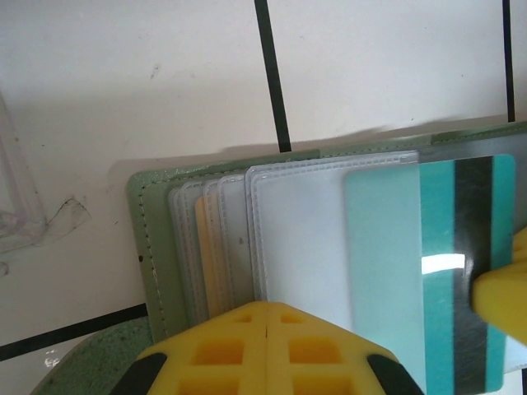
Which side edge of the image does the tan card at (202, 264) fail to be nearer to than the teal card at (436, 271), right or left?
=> right
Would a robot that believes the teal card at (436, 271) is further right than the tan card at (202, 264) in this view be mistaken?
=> no
